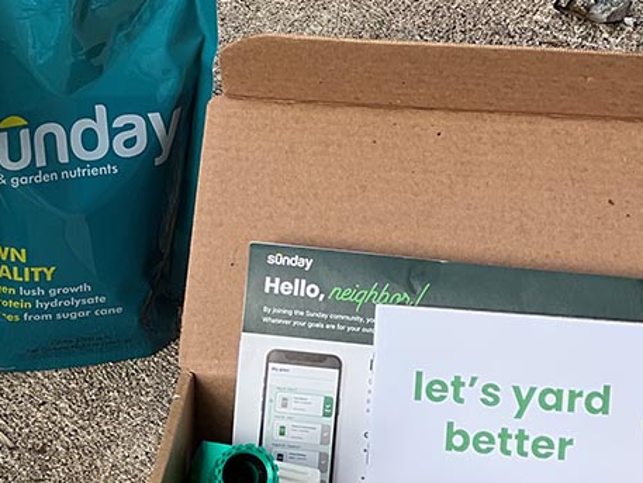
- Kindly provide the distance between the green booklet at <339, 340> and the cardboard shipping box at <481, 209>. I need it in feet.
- 0.3 feet
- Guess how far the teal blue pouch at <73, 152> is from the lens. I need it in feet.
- 4.3 feet
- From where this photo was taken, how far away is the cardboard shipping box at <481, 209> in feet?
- 4.1 feet
